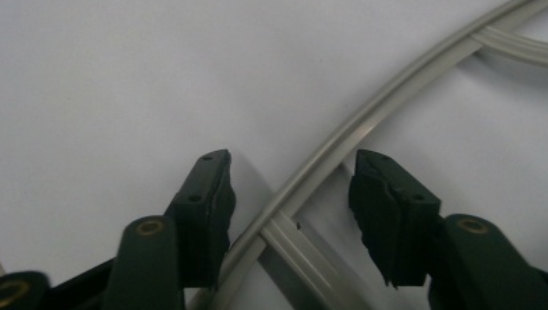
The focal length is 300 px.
Range to point (17, 131)?
A: 8.0 in B: 4.4 in C: 14.5 in D: 2.5 in
B: 4.4 in
Let me check the distance from point (378, 130) to point (346, 154).
0.6 in
dist point (317, 9) to point (17, 131)?
A: 9.2 in B: 5.1 in
B: 5.1 in
